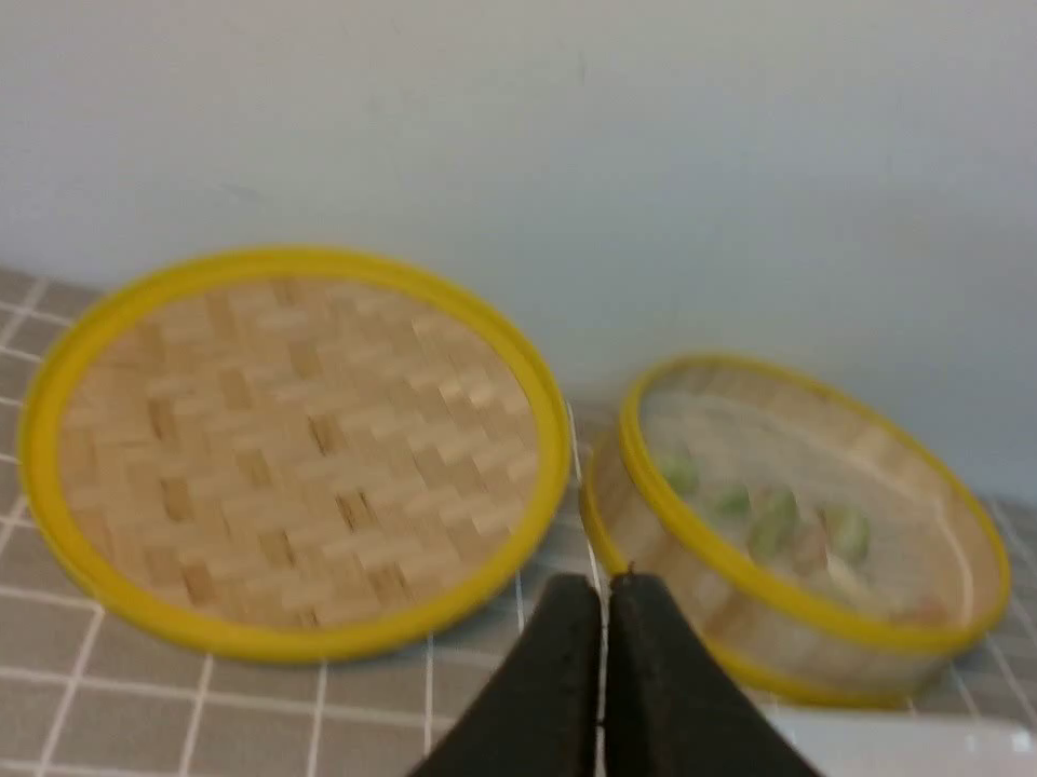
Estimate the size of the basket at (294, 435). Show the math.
True size: about 25.6 cm
Edges: (21, 453), (568, 453)
Size in pixels = 568 - 21 = 547 px
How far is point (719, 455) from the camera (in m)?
0.646
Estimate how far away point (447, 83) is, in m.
0.542
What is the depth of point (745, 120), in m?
0.581
